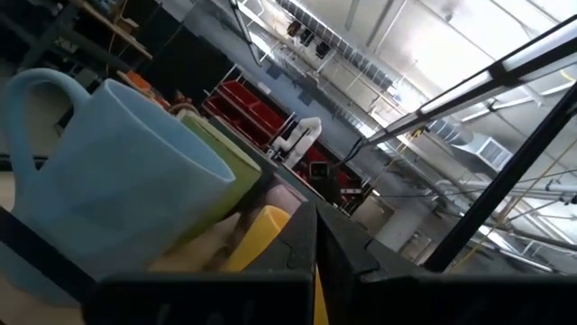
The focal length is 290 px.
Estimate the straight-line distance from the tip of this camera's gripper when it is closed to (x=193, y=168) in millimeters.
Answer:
74

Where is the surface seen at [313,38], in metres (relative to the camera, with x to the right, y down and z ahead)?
(0.365, -2.045, 4.698)

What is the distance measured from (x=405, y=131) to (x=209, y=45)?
3.120 m

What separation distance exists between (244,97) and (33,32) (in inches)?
95.40

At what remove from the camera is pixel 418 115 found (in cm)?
336.5

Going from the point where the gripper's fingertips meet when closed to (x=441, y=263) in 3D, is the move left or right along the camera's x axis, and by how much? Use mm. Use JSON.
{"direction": "right", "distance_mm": 317}

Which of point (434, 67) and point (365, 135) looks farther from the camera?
point (365, 135)

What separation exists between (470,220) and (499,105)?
10.871 feet

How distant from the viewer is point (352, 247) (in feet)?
0.226

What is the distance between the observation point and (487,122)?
3523mm

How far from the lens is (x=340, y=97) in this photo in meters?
4.869

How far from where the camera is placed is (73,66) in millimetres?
3399

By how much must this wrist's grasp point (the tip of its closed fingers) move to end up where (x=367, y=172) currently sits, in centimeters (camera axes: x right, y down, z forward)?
(128.1, 11.1, 480.7)

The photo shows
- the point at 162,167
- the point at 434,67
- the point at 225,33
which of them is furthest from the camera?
the point at 225,33

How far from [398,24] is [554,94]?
166.5cm

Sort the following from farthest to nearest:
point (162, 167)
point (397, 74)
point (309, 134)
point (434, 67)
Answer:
point (397, 74) → point (434, 67) → point (309, 134) → point (162, 167)

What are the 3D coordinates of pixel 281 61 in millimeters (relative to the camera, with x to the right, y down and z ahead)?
(-153, -1759, 4969)

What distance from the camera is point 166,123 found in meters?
0.202

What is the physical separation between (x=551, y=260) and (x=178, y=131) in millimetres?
5611

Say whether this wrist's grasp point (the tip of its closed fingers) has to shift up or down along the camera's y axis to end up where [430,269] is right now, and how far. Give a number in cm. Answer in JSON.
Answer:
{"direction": "down", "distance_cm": 21.0}

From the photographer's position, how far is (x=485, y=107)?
133.14 inches

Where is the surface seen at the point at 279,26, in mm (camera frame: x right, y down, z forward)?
(-177, -2266, 4761)

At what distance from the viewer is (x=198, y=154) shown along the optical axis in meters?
0.208

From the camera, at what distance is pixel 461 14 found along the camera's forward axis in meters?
2.646

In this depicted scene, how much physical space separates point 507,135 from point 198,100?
412.0 centimetres

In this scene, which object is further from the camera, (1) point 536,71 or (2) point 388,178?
(2) point 388,178

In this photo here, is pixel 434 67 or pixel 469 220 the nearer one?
pixel 469 220
